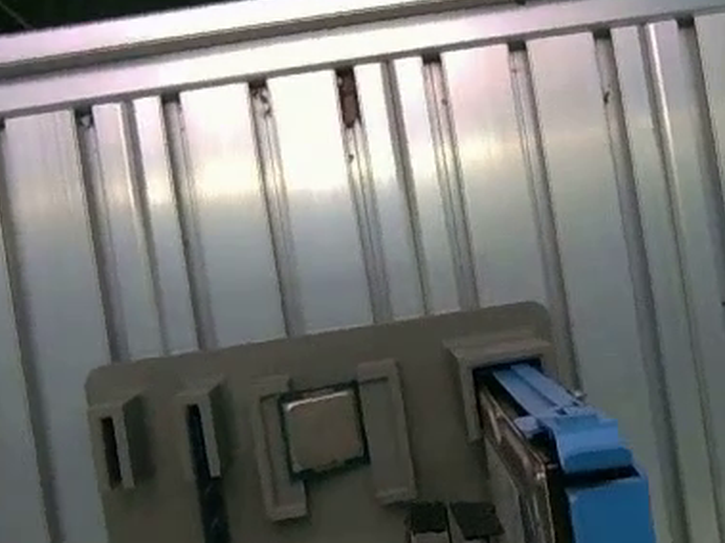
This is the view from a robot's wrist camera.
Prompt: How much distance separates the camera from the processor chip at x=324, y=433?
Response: 0.329 meters

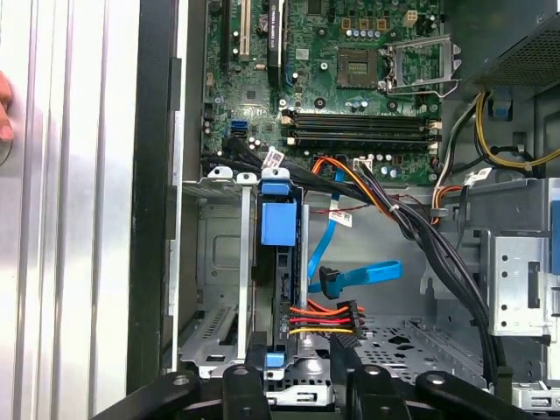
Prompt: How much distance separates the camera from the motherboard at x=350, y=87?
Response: 0.357 meters

